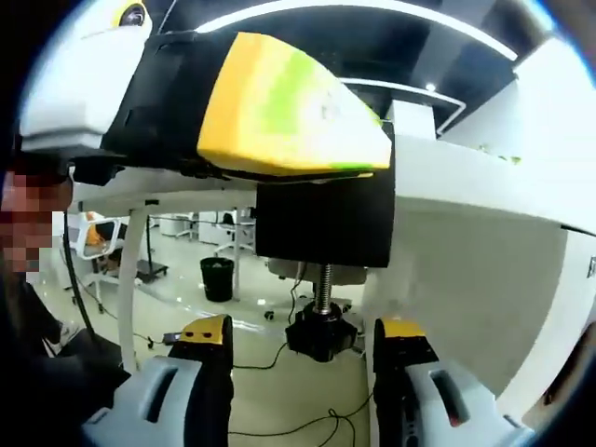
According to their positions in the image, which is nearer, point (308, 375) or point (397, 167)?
point (397, 167)

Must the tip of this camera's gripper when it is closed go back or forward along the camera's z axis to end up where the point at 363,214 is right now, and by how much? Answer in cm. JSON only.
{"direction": "back", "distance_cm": 6.4}

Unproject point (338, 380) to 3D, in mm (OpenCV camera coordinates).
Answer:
(139, 675, 641)

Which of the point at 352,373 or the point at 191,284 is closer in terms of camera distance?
the point at 352,373

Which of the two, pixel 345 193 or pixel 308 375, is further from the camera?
pixel 308 375

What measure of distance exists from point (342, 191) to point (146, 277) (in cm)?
197.8

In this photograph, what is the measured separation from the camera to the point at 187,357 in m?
0.06

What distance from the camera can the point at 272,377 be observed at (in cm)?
64.5

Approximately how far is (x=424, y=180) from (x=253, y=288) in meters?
1.72

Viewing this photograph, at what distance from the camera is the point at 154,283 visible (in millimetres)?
1302

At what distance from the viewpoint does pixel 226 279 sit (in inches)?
52.01

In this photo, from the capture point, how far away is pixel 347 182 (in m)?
0.06

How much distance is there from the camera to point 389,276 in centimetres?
67.3

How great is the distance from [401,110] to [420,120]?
35.7cm

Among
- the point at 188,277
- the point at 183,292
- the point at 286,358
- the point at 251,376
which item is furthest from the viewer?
the point at 188,277

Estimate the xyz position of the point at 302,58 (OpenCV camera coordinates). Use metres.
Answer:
(-0.001, -0.041, 0.036)

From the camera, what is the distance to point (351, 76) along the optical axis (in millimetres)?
2391

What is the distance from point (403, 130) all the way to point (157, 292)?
3.71 metres

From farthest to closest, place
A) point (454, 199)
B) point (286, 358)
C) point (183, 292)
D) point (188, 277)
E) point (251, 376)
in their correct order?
point (188, 277), point (183, 292), point (286, 358), point (251, 376), point (454, 199)

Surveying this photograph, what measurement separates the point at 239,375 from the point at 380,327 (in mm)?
868

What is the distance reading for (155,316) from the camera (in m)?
0.88

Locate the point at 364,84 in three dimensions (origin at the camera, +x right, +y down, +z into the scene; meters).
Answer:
(0.899, -2.159, 2.379)

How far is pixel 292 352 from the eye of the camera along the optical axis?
0.83 metres

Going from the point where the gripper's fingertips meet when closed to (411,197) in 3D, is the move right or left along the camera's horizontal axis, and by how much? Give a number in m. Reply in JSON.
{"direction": "right", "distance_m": 0.027}

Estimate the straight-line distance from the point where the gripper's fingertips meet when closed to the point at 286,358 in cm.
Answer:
89.3

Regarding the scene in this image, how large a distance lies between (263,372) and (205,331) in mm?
850

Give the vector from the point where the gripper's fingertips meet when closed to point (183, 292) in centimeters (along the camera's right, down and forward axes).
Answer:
(-98.9, 49.6, 115.3)
